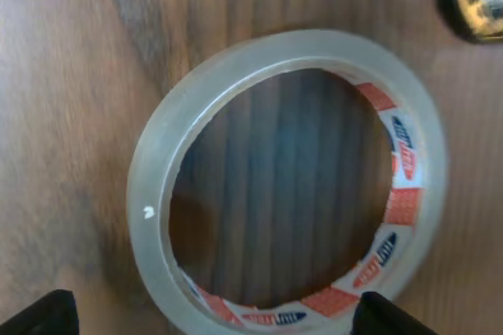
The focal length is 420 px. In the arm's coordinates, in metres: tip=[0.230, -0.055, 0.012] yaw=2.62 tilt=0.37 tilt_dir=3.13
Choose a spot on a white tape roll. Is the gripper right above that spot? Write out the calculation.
White tape roll: at (294, 327)
Where the gripper would land: (190, 281)
Error right in the image ≈ 0.032 m
Error up in the image ≈ -0.022 m
Image right, in the arm's axes = (cos(yaw), sin(yaw)) = (cos(2.62), sin(2.62)) = (-0.867, 0.498)
Image up, in the arm's axes = (-sin(yaw), cos(yaw)) = (-0.498, -0.867)
Move = error right · image right + error up · image up = 0.032 · (-0.867, 0.498) + (-0.022) · (-0.498, -0.867) = (-0.017, 0.035) m
New position = tip + move = (0.230, -0.055) + (-0.017, 0.035) = (0.213, -0.020) m
Length of the move = √((-0.017)² + 0.035²) = 0.039 m
Lined up (within 0.02 m)? 0.039 ≥ 0.02, so no
